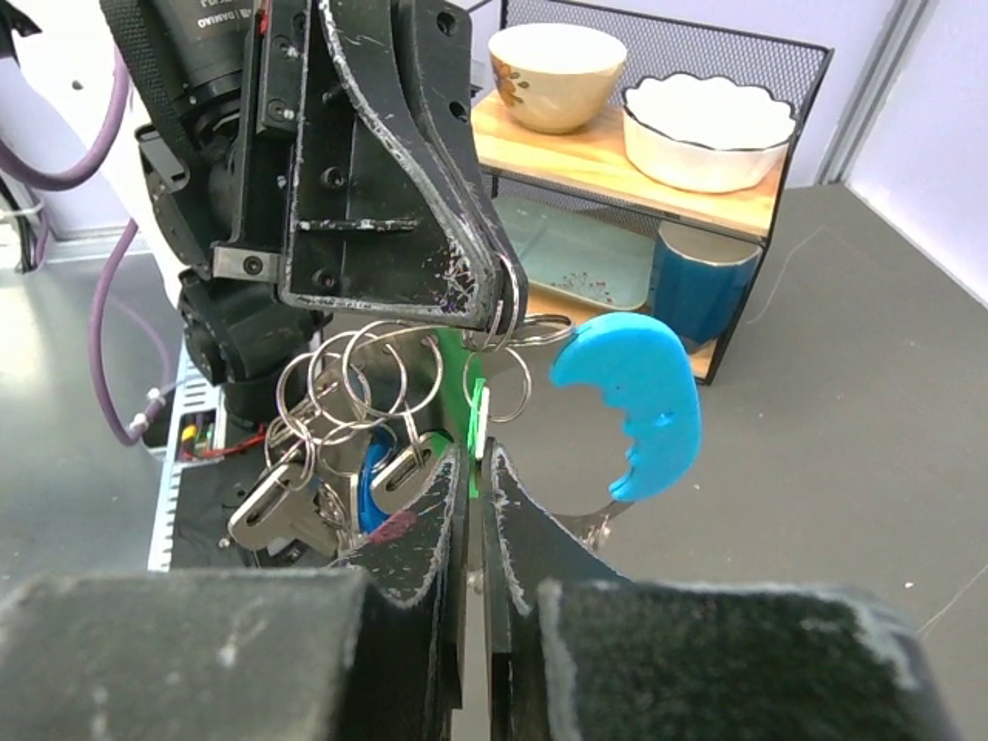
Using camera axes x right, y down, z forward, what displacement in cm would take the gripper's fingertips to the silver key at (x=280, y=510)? -5.2, 1.5, 0.8
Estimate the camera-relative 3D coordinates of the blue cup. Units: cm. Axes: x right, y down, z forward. 16.7, -8.5, 48.4
